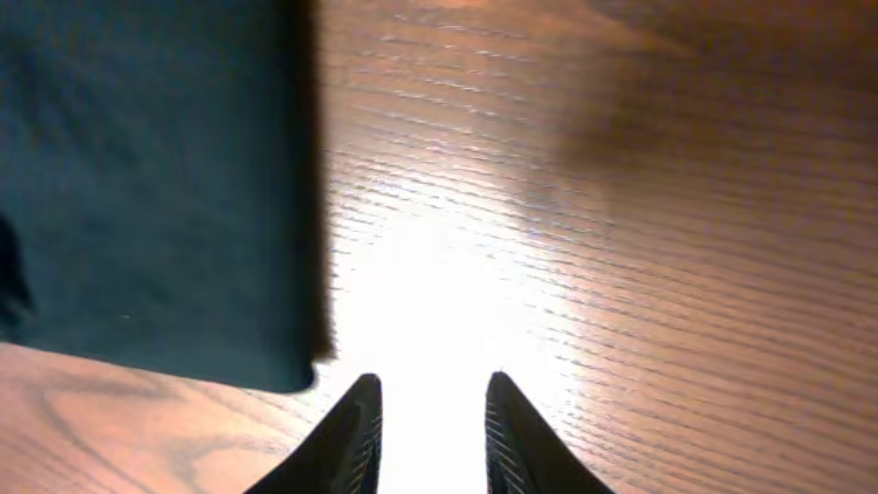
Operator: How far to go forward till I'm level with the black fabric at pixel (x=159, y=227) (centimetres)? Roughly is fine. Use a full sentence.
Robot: Only counting the approach direction, the black fabric at pixel (x=159, y=227) is forward of the fingertip plane by 9 cm.
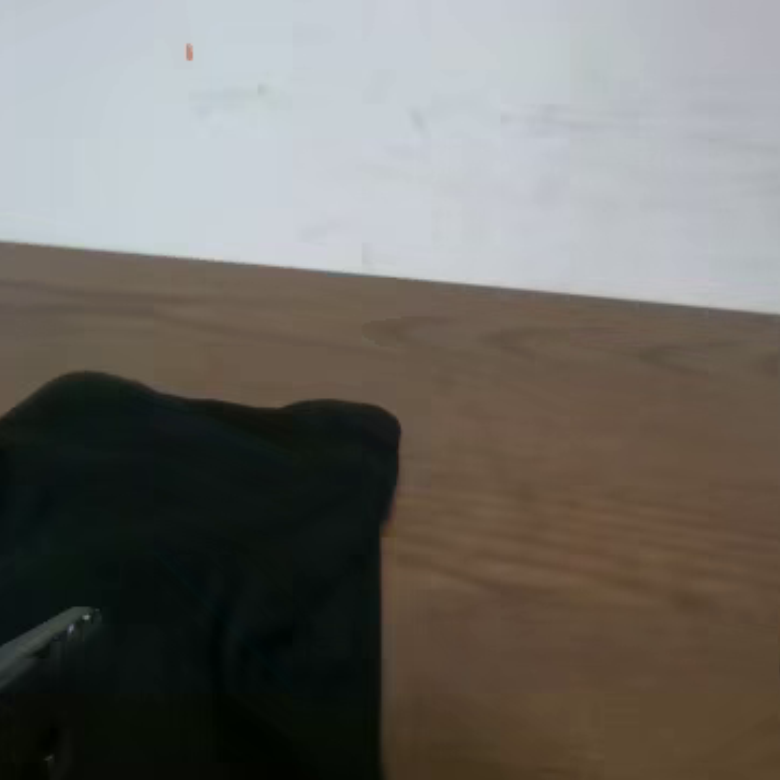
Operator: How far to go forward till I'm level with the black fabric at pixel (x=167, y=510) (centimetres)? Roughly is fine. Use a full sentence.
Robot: Only counting the approach direction, the black fabric at pixel (x=167, y=510) is forward of the fingertip plane by 17 cm.
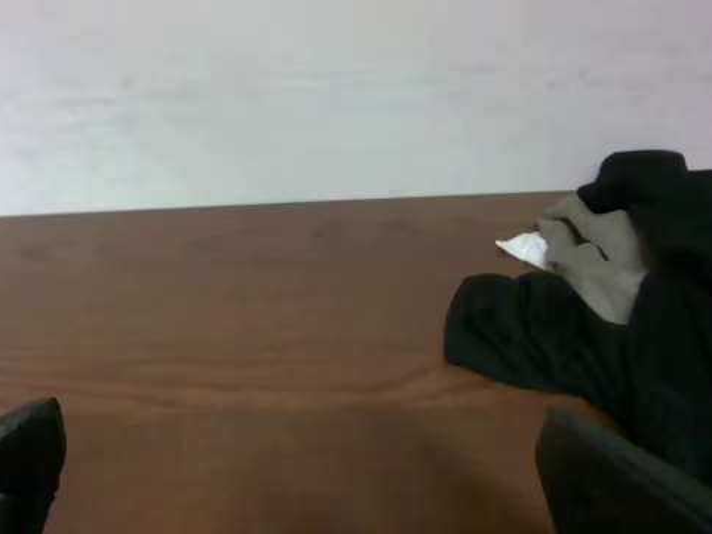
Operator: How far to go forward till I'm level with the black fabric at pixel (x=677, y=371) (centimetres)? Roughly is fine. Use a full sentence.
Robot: Only counting the approach direction, the black fabric at pixel (x=677, y=371) is forward of the fingertip plane by 15 cm.
